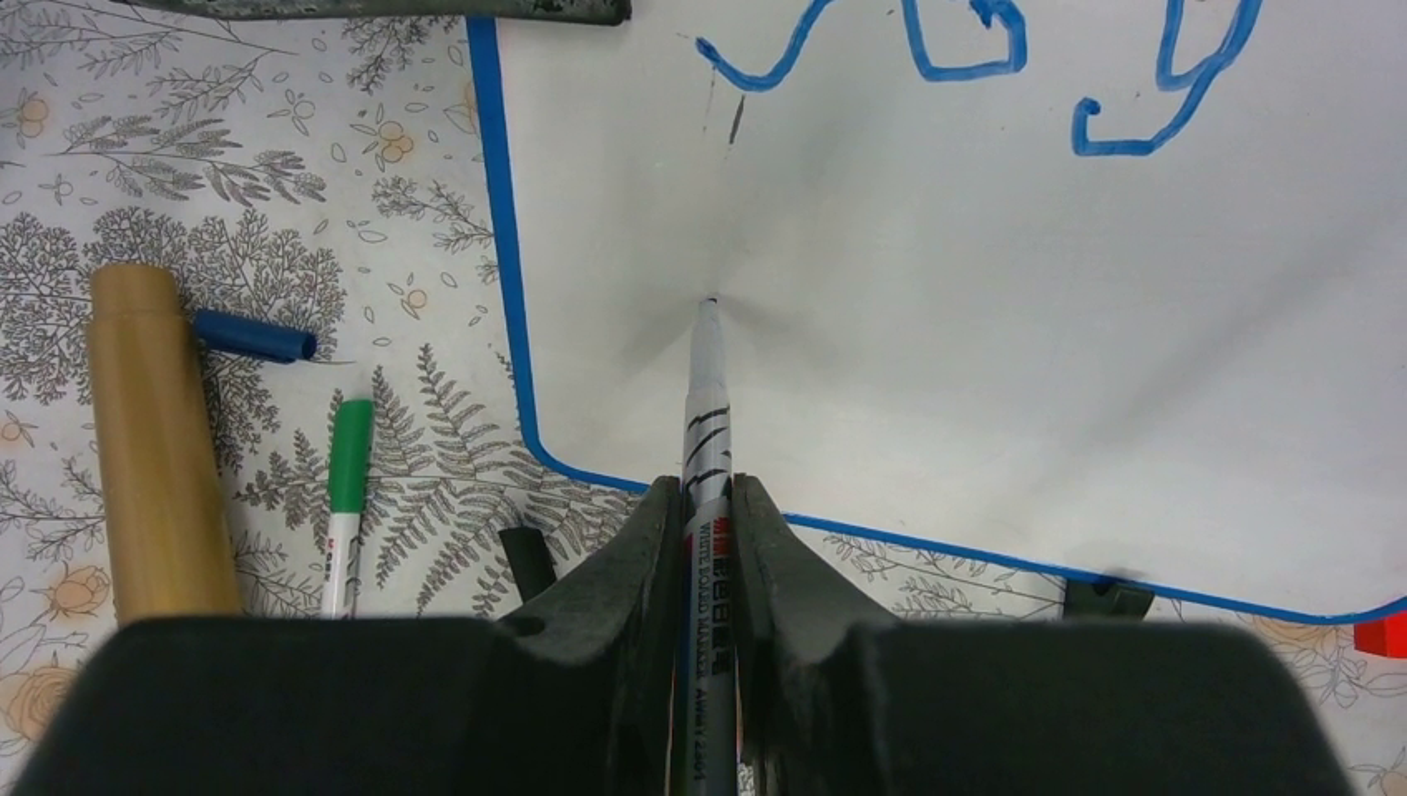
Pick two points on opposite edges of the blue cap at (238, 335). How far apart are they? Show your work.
Actual size ≈ 4.5 cm
Opposite edges: (192, 325), (314, 352)
Size in pixels = sqrt((314 - 192)^2 + (352 - 325)^2) = 125 px
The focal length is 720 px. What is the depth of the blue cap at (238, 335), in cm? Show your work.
Distance = focal length * actual size / size in pixels = 720 * 4.5 / 125 = 25.9 cm
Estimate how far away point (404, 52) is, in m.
0.295
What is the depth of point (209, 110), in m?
0.289
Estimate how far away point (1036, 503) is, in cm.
22.6
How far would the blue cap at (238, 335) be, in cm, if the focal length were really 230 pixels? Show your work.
Distance = focal length * actual size / size in pixels = 230 * 4.5 / 125 = 8.3 cm
